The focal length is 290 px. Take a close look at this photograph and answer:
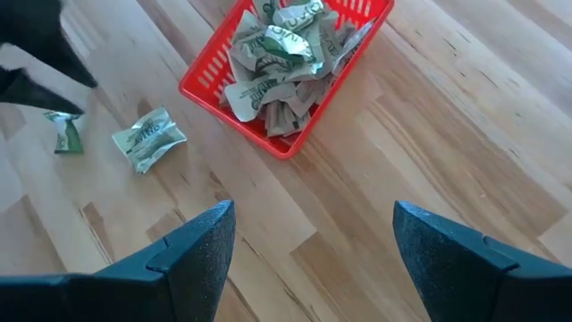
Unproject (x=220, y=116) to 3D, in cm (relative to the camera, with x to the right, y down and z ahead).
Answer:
(-5.6, -3.6, 22.9)

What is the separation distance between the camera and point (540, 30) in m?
0.259

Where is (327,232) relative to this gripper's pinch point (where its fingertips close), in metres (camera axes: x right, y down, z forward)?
(0.021, 0.043, 0.148)

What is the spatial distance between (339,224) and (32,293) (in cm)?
23.7

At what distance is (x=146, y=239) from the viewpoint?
0.926 ft

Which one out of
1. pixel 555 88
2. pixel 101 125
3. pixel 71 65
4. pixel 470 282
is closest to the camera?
pixel 470 282

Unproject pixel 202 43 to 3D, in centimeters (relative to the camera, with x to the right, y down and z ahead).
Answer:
(-9.6, -12.7, 31.0)

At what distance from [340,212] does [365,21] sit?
0.169m

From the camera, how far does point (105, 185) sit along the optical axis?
11.75 inches

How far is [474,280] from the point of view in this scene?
0.219 ft

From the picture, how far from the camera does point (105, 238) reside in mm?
289

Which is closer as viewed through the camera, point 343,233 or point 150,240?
point 343,233

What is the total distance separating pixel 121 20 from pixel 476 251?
0.401m

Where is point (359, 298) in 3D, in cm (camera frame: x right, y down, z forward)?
(5.7, 11.5, 24.5)

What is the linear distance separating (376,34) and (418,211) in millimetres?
238

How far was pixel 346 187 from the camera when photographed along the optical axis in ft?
0.859

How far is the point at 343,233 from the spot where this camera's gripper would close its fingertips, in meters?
0.157

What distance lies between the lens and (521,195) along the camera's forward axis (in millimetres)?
239

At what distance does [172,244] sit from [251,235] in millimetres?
202

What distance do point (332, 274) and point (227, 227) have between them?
18.3 centimetres

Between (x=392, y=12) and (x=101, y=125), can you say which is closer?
(x=392, y=12)

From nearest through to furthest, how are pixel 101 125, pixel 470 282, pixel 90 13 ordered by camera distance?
pixel 470 282
pixel 101 125
pixel 90 13

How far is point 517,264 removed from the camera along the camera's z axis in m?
0.062

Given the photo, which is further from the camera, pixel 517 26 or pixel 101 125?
pixel 101 125

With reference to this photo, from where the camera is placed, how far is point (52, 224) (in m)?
0.300

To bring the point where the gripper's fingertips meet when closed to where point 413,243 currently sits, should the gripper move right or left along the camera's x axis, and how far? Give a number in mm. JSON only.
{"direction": "right", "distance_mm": 28}

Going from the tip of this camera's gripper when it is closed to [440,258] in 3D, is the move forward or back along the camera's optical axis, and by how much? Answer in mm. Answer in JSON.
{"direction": "back", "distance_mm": 30}
